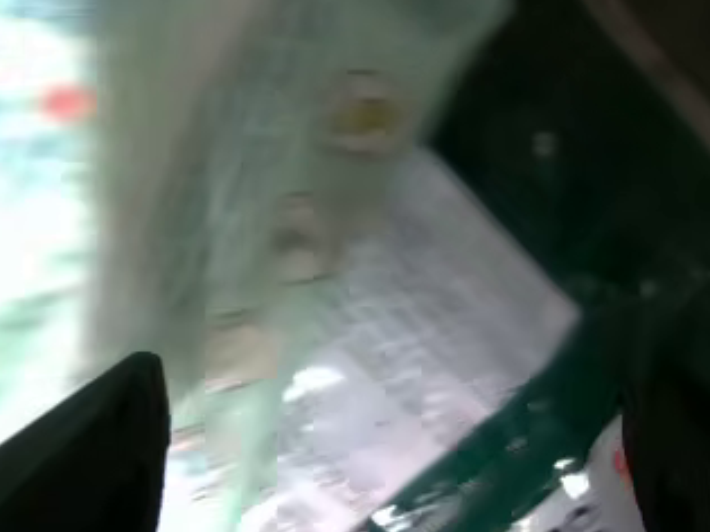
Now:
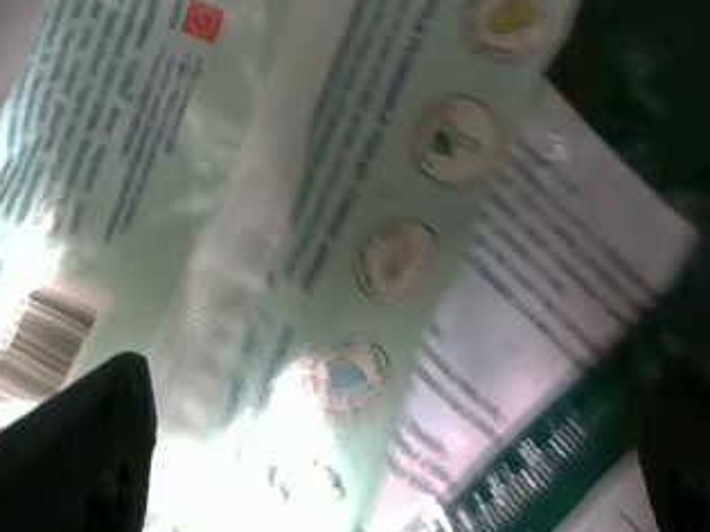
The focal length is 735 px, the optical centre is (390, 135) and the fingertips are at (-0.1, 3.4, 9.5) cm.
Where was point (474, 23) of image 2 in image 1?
[327, 121]
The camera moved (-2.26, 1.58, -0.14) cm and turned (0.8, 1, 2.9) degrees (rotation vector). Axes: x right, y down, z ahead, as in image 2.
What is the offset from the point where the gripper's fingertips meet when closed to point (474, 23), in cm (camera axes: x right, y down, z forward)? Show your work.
In image 1: (327, 121)
Lens distortion: small
With the camera's turn undone = (327, 121) rotated by (-0.8, -1, -2.9) degrees = (314, 135)
Disparity in x = 314 - 474 = -160 px
Pixels from centre = 314 - 390 = -76 px
Depth = (focal length * move right - pixels from centre * move ahead) / disparity = (735 * (-2.26) - (-76) * (-0.14)) / (-160) = (-1661.1 - 10.64) / (-160) = -1671.74 / (-160) = 10.4 cm
Right of the camera = (x - centre x) * depth / focal length = (474 - 390) * 10.4 / 735 = 1.2 cm
Down from the camera = (y - centre y) * depth / focal length = (23 - 135) * 10.4 / 735 = -1.6 cm
From the fingertips = (right, down, depth) - fingertips = (1.2, -1.6, 10.4) - (-0.1, 3.4, 9.5) = (1.3, -5.0, 0.9) cm
If I closed now, would that point be between the fingertips? no
